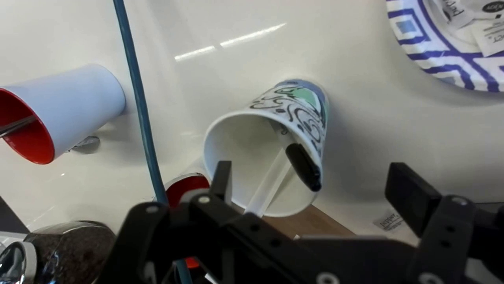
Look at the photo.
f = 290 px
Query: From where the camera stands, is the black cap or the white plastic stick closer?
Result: The black cap is closer.
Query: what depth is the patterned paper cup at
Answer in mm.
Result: 201 mm from the camera.
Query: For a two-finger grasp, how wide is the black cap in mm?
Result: Close to 13 mm.
